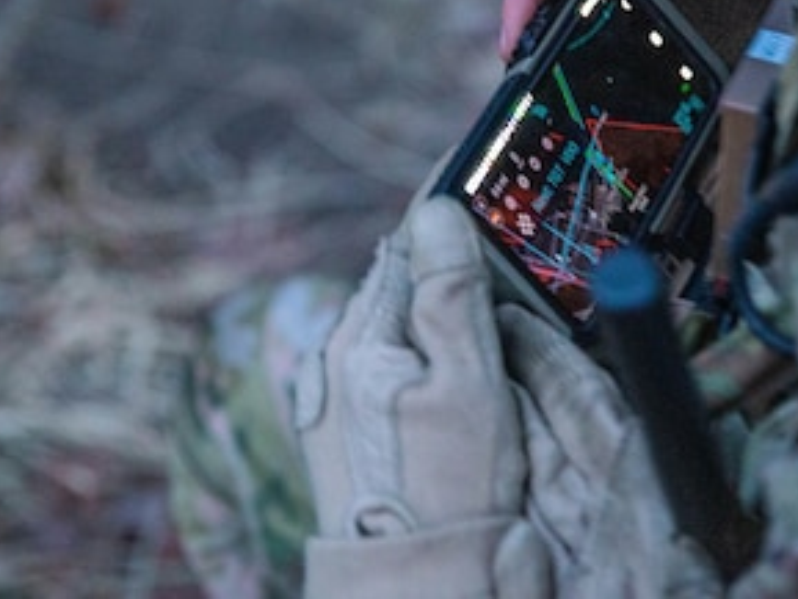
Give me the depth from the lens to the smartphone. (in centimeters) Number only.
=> 119.4
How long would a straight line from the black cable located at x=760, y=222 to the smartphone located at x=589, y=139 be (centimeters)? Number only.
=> 17.2
